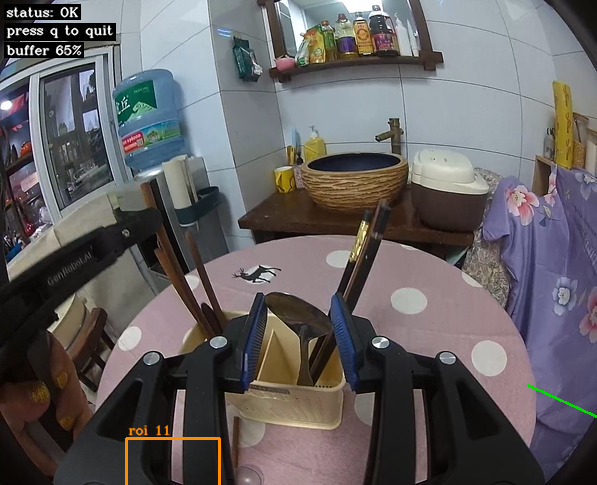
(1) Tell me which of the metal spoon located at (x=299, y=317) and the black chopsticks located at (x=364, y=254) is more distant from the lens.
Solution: the black chopsticks
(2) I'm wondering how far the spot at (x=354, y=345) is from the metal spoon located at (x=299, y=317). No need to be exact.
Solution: about 6cm
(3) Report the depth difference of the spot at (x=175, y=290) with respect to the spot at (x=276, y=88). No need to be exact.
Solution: about -44cm
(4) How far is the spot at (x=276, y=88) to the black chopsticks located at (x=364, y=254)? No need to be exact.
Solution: about 110cm
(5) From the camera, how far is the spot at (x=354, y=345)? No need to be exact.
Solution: about 7cm
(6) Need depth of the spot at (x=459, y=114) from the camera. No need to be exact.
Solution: about 68cm
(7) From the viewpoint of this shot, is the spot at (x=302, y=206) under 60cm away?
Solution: nope
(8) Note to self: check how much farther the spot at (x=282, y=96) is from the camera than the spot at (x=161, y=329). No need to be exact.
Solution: about 57cm
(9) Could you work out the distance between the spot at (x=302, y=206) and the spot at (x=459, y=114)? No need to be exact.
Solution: about 80cm
